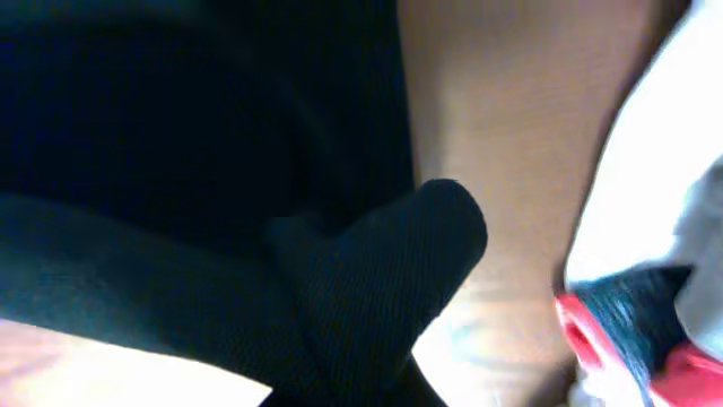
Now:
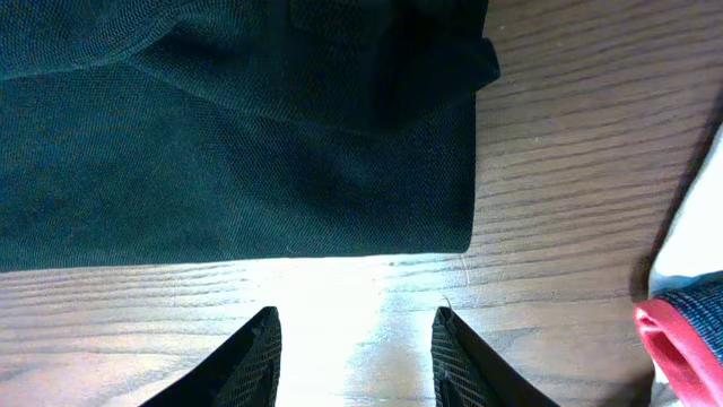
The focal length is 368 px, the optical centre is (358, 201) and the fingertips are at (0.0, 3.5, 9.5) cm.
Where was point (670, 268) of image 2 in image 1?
[577, 272]
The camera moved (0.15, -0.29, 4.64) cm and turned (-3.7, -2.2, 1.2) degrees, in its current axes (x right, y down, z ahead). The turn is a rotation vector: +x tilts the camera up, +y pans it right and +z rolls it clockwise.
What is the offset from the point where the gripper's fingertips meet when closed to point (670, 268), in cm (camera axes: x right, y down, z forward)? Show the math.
Match in image 1: (577, 272)
Lens distortion: small
Without the rotation = (577, 272) rotated by (3.7, 2.2, -1.2) degrees = (595, 244)
Shift in x = 595 - 670 = -75 px
Pixels from centre = 595 - 358 = 237 px
Depth = (focal length * move right - pixels from centre * move ahead) / shift = (368 * 0.15 - 237 * 4.64) / (-75) = (55.2 - 1099.68) / (-75) = -1044.48 / (-75) = 13.9 cm
Right of the camera ≈ 12.0 cm
Down from the camera ≈ 2.6 cm
From the fingertips = (right, down, depth) - fingertips = (12.0, 2.6, 13.9) - (0.0, 3.5, 9.5) = (12.0, -0.9, 4.4) cm
Between the fingers? no
